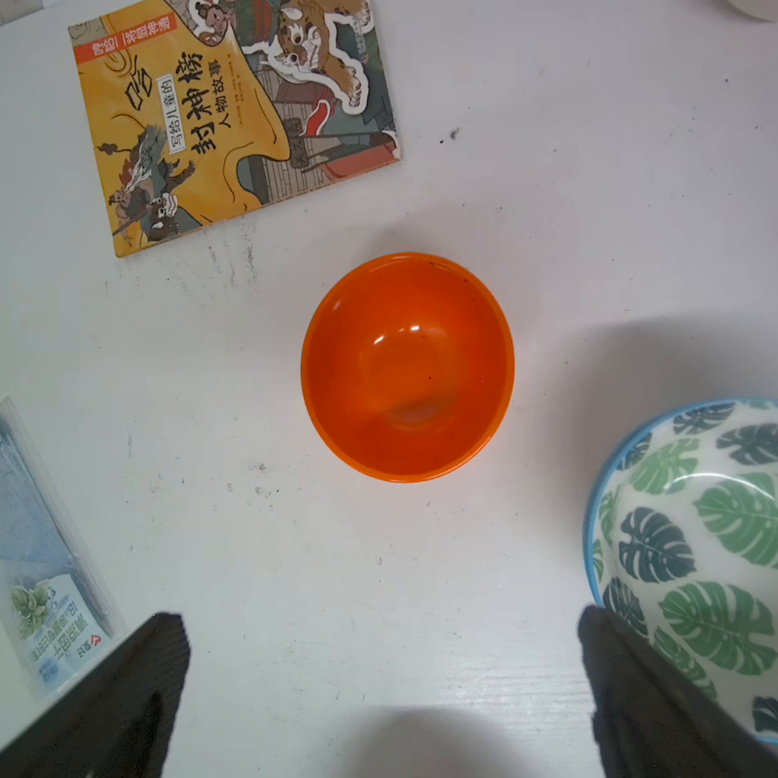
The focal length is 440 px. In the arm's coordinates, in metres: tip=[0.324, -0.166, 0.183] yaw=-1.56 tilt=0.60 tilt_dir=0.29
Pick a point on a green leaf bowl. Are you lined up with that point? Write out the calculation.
Green leaf bowl: pixel (769, 552)
Spot straight below the gripper: (438, 502)
Error right in the image ≈ 0.158 m
Error up in the image ≈ -0.014 m
Image right, in the arm's axes = (cos(yaw), sin(yaw)) = (cos(-1.56), sin(-1.56)) = (0.011, -1.000)
Image up, in the arm's axes = (-sin(yaw), cos(yaw)) = (1.000, 0.011)
Move = error right × image right + error up × image up = 0.158 × (0.011, -1.000) + (-0.014) × (1.000, 0.011) = (-0.012, -0.158) m
Target = tip + move = (0.324, -0.166) + (-0.012, -0.158) = (0.312, -0.324) m
Length of the move = √((-0.012)² + (-0.158)²) = 0.158 m
Lined up (within 0.02 m)? 0.158 ≥ 0.02, so no
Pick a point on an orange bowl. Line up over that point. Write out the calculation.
Orange bowl: pixel (406, 360)
Spot straight below the gripper: (438, 502)
Error right in the image ≈ -0.018 m
Error up in the image ≈ 0.081 m
Image right, in the arm's axes = (cos(yaw), sin(yaw)) = (cos(-1.56), sin(-1.56)) = (0.011, -1.000)
Image up, in the arm's axes = (-sin(yaw), cos(yaw)) = (1.000, 0.011)
Move = error right × image right + error up × image up = -0.018 × (0.011, -1.000) + 0.081 × (1.000, 0.011) = (0.081, 0.019) m
Target = tip + move = (0.324, -0.166) + (0.081, 0.019) = (0.405, -0.147) m
Length of the move = √(0.081² + 0.019²) = 0.083 m
Lined up already (within 0.02 m)? 0.083 ≥ 0.02, so no
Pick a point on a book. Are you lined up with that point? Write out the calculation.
Book: pixel (237, 104)
Spot straight below the gripper: (438, 502)
Error right in the image ≈ -0.141 m
Error up in the image ≈ 0.264 m
Image right, in the arm's axes = (cos(yaw), sin(yaw)) = (cos(-1.56), sin(-1.56)) = (0.011, -1.000)
Image up, in the arm's axes = (-sin(yaw), cos(yaw)) = (1.000, 0.011)
Move = error right × image right + error up × image up = -0.141 × (0.011, -1.000) + 0.264 × (1.000, 0.011) = (0.262, 0.144) m
Target = tip + move = (0.324, -0.166) + (0.262, 0.144) = (0.586, -0.022) m
Length of the move = √(0.262² + 0.144²) = 0.299 m
Lined up (within 0.02 m)? 0.299 ≥ 0.02, so no
